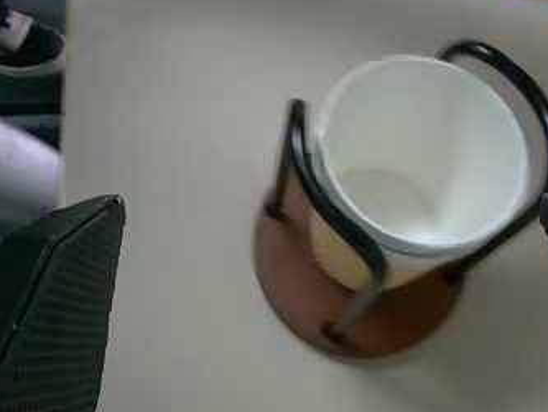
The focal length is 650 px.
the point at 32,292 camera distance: 7.0 cm
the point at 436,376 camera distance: 30.3 cm
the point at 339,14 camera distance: 37.1 cm
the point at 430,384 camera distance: 30.2 cm
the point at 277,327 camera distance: 30.7 cm
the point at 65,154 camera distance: 33.2 cm
